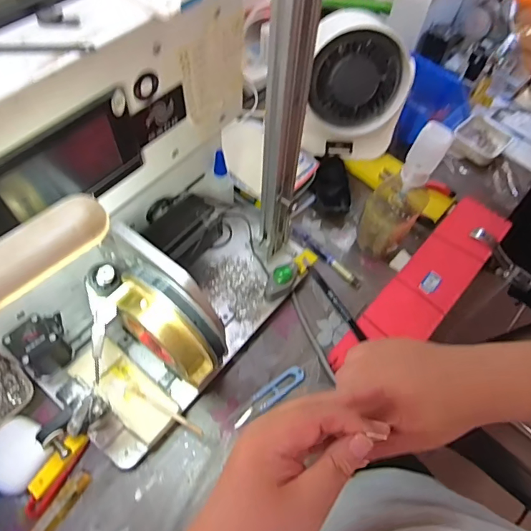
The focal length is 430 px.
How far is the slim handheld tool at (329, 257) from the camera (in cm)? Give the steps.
Edges: (292, 226), (358, 286)
True size parallel to the image plane ~ 12.9 cm
Size in pixels = sqrt((358 - 292)**2 + (286 - 226)**2) = 89 px
Depth = focal length * true size / size in pixels = 430 * 12.9 / 89 = 62.3 cm
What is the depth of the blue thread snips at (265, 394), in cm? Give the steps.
Edges: (233, 424), (304, 371)
True size parallel to the image plane ~ 10.6 cm
Size in pixels = sqrt((304 - 233)**2 + (424 - 371)**2) = 89 px
Depth = focal length * true size / size in pixels = 430 * 10.6 / 89 = 51.2 cm
